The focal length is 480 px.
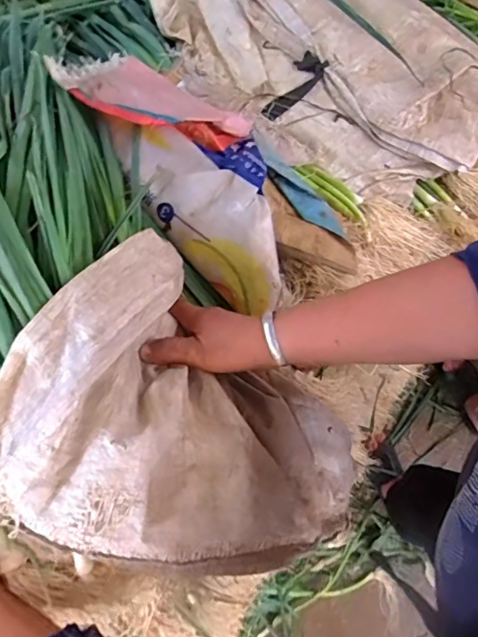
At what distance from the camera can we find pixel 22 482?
0.358 meters

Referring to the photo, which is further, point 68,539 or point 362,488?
point 362,488

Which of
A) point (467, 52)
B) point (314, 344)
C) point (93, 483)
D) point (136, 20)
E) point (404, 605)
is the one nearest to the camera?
point (93, 483)

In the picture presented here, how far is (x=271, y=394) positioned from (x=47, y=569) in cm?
22.2

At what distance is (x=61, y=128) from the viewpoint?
19.49 inches

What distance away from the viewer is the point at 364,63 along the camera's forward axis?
65.3 cm

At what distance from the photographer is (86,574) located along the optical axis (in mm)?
392

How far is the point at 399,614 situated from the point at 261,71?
132.2 centimetres

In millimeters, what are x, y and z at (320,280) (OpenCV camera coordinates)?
(93, -44, 535)

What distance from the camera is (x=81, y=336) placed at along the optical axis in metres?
0.384

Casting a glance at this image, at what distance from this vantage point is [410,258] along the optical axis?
0.650 metres

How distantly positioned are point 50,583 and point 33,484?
0.094 metres

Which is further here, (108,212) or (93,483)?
(108,212)

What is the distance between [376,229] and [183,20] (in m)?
0.465

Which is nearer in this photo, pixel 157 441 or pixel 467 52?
pixel 157 441

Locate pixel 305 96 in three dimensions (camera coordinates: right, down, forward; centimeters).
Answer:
(9.7, -32.5, 65.8)

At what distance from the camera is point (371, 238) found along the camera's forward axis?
0.611 meters

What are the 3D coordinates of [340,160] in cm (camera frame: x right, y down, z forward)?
(14.5, -22.6, 65.0)

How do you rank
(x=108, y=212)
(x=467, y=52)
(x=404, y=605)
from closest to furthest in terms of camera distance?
(x=108, y=212) < (x=467, y=52) < (x=404, y=605)

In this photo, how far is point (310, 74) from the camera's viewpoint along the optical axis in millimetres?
656

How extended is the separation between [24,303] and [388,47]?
603 millimetres

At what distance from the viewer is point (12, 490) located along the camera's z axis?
0.362m

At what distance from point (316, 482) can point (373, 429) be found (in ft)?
2.920
